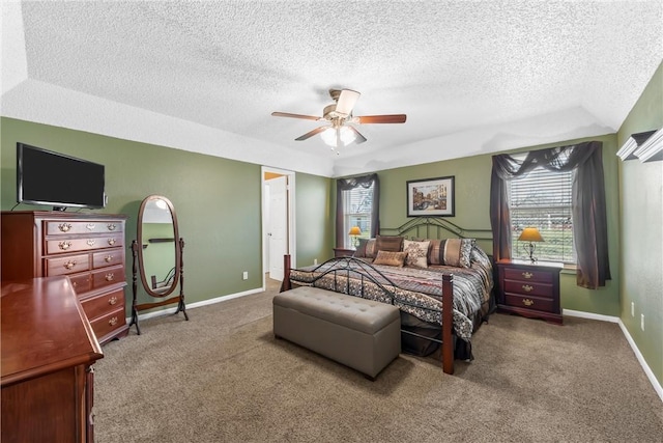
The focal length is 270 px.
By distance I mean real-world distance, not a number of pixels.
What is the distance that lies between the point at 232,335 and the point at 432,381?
2145 millimetres

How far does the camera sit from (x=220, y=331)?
319 centimetres

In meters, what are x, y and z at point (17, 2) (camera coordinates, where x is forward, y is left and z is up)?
(1.84, 2.15, 1.50)

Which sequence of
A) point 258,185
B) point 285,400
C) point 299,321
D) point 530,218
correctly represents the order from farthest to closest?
point 258,185
point 530,218
point 299,321
point 285,400

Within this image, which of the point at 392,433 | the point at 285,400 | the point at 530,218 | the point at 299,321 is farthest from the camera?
the point at 530,218

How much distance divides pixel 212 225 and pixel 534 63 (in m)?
4.50

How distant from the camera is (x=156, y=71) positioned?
265cm

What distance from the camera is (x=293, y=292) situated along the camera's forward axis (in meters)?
2.95

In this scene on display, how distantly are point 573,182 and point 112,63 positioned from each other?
5.46 metres

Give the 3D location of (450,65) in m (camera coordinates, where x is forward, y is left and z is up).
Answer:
(2.53, -1.12, 1.47)

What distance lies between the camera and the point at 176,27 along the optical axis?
2.06 meters

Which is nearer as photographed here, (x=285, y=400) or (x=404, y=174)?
(x=285, y=400)

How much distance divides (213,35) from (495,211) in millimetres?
4121

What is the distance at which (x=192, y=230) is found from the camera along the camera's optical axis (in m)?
4.10

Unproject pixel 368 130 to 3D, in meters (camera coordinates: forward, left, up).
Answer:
(4.34, -0.60, 1.48)

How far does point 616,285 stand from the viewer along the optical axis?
3305 mm

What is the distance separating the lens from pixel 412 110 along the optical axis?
3.54 m

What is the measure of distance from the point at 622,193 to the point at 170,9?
4810 millimetres

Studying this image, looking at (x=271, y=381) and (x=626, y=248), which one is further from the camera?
(x=626, y=248)

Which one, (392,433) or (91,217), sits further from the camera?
(91,217)

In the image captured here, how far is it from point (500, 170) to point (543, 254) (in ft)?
4.43

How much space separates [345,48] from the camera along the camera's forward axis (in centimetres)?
227

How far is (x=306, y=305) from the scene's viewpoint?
8.56ft
